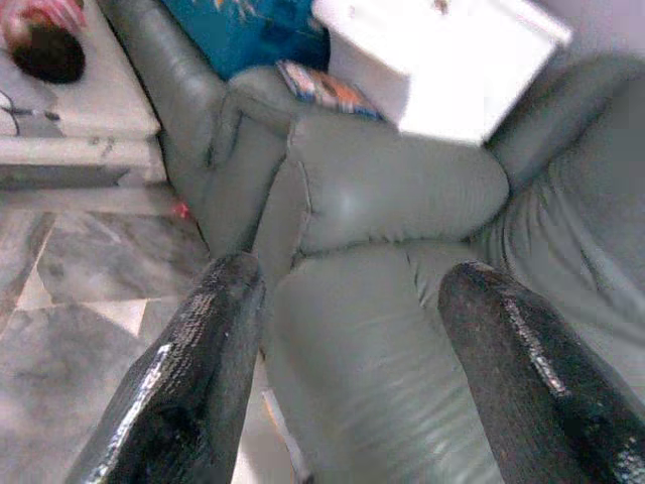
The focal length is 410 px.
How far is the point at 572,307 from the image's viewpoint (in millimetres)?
818

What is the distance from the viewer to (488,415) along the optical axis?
7.9cm

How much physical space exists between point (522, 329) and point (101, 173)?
1217 millimetres

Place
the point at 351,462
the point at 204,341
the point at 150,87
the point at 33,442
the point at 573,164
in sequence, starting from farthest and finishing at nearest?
the point at 150,87, the point at 573,164, the point at 33,442, the point at 351,462, the point at 204,341

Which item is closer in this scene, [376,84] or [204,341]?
[204,341]

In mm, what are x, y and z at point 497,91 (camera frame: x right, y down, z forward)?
(367, -326, 881)

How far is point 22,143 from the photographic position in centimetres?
94.6

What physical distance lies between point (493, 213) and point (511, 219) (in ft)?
0.140

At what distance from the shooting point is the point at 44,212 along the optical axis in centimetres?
100.6

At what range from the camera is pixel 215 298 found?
0.076m

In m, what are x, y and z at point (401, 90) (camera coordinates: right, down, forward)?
(0.140, -0.286, 0.769)

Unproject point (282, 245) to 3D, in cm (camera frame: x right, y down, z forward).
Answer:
(-7.8, 0.6, 72.2)

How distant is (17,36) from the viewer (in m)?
0.975

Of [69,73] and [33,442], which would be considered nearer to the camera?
[33,442]

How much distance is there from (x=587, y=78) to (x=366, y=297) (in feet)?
2.453

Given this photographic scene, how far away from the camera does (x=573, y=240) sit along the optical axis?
2.766ft

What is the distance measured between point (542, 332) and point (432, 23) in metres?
0.738

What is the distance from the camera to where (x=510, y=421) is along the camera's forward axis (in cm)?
7.1

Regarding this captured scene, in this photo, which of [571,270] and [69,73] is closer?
[571,270]

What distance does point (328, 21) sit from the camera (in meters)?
0.842

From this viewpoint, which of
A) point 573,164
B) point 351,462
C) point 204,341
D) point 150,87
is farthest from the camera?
point 150,87

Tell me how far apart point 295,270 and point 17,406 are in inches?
22.38

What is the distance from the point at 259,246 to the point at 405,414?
0.431m
